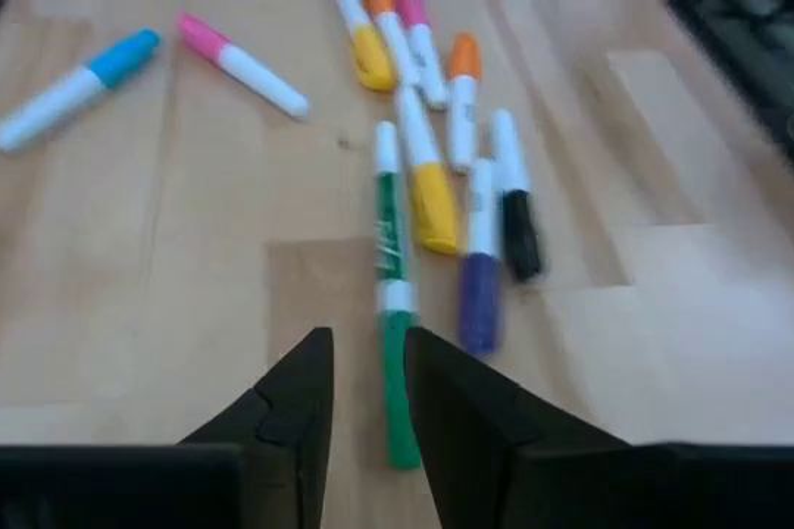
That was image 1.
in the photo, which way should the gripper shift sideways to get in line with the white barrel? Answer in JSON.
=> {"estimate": "left"}
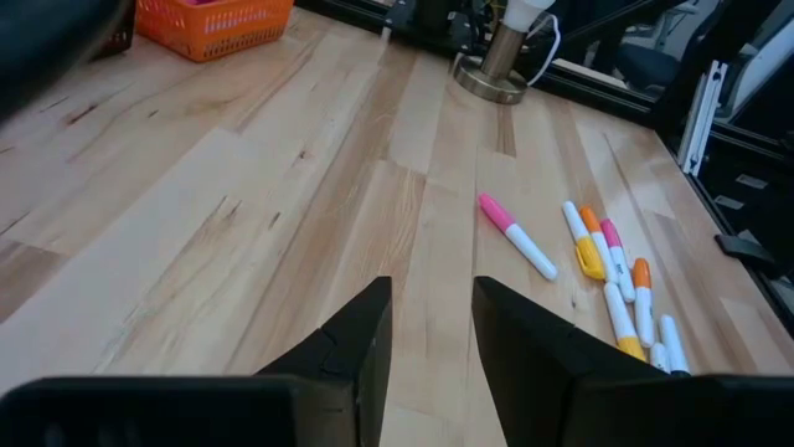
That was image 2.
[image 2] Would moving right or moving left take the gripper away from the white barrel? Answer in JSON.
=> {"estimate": "left"}
